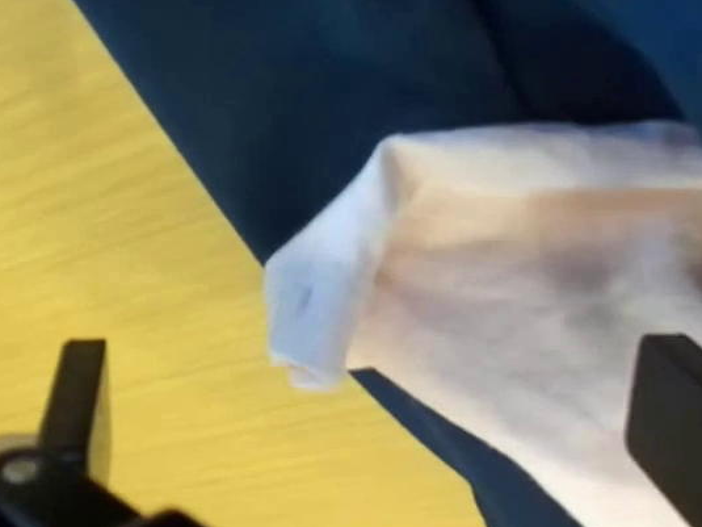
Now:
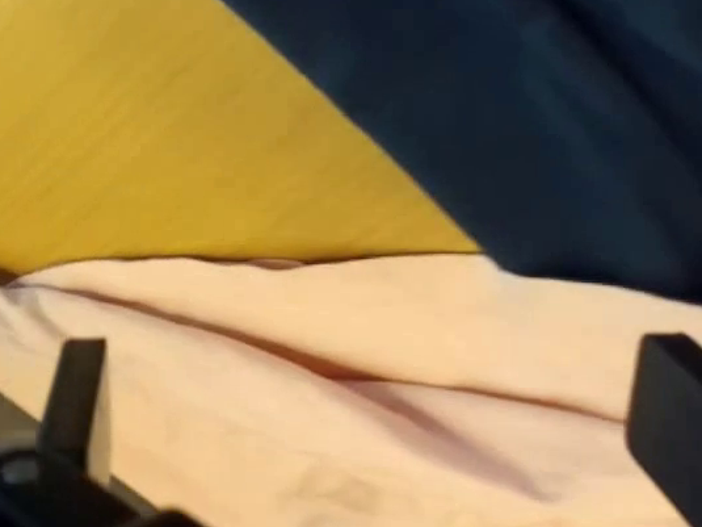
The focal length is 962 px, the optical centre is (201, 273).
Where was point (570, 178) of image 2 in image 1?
[317, 58]
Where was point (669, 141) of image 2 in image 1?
[460, 27]
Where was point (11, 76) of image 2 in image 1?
out of view
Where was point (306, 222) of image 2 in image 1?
out of view
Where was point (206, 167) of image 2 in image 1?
out of view
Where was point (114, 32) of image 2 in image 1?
out of view
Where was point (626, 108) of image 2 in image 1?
out of view
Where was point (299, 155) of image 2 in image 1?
out of view
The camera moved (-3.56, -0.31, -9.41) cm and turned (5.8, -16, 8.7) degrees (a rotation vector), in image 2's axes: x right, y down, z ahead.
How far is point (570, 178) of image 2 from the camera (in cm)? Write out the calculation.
Match in image 1: (317, 58)
Lens distortion: small
With the camera's turn undone = (317, 58) rotated by (-5.8, 16, -8.7) degrees = (571, 110)
Shift in y = 110 - 178 = -68 px
Pixels from centre = 110 - 273 = -163 px
Depth = (focal length * move down - pixels from centre * move ahead) / shift = (962 * (-0.31) - (-163) * (-9.41)) / (-68) = (-298.22 - 1533.83) / (-68) = -1832.05 / (-68) = 26.9 cm
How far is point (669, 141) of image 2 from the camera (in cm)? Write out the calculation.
Match in image 1: (460, 27)
Lens distortion: small
With the camera's turn undone = (460, 27) rotated by (-5.8, 16, -8.7) degrees = (730, 45)
Shift in y = 45 - 141 = -96 px
Pixels from centre = 45 - 273 = -228 px
Depth = (focal length * move down - pixels from centre * move ahead) / shift = (962 * (-0.31) - (-228) * (-9.41)) / (-96) = (-298.22 - 2145.48) / (-96) = -2443.7 / (-96) = 25.5 cm
